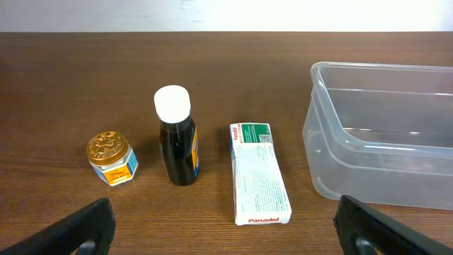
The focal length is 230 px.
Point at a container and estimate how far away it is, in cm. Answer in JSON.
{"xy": [378, 127], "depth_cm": 32.4}
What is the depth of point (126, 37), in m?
0.549
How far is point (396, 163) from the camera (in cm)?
19.3
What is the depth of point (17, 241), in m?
0.216
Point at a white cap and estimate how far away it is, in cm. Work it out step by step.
Pixel: (172, 99)
Edge pixels: (155, 104), (190, 104)
Size in pixels = 190 - 155 = 35 px
True size ≈ 2.9 cm
Depth = focal length × true size / size in pixels = 230 × 2.9 / 35 = 19.1 cm
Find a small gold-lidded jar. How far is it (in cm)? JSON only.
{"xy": [112, 159], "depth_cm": 22.9}
